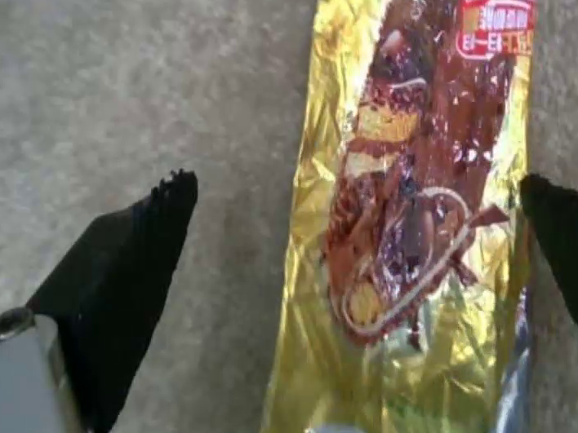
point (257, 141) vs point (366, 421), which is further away Point (257, 141) is further away.
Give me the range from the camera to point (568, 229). Depth: 9.4cm.
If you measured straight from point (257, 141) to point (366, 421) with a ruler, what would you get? It comes to 8.1cm.
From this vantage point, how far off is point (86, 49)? Depth: 17.5cm.
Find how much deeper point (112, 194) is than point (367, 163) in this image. Point (112, 194) is farther by 3.1cm.
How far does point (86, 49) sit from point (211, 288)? 9.8cm
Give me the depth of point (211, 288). It's about 14.4cm away.
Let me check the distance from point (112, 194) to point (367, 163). About 9.9cm apart.
